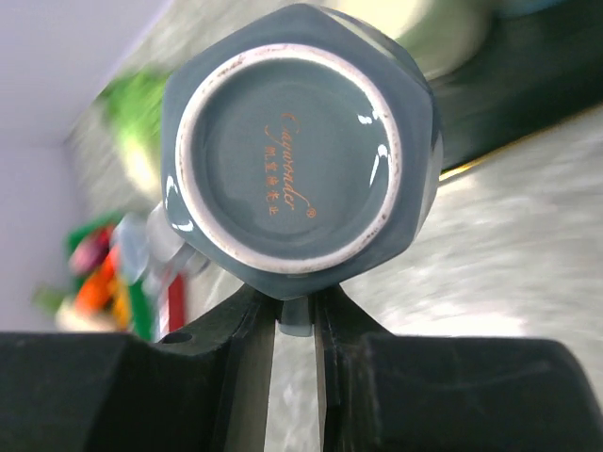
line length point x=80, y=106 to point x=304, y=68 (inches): 34.6
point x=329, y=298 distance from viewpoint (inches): 4.0
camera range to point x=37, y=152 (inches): 32.2
